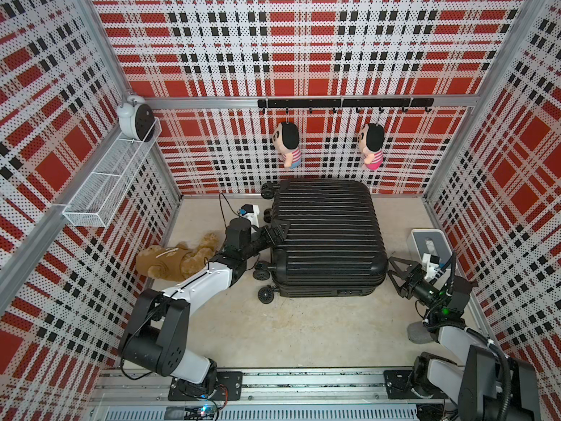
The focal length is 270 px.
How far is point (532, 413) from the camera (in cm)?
40.4
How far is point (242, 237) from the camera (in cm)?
68.7
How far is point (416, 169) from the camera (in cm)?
118.3
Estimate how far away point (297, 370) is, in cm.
78.2
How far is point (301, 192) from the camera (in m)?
0.935
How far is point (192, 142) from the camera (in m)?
1.058
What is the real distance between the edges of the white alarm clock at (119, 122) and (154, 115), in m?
0.119
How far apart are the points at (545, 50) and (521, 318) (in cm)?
74.2
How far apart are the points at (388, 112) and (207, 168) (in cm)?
77.9
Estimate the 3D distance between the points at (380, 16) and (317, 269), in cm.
73.3
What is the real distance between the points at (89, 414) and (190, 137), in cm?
92.3
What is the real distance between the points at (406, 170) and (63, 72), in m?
1.212
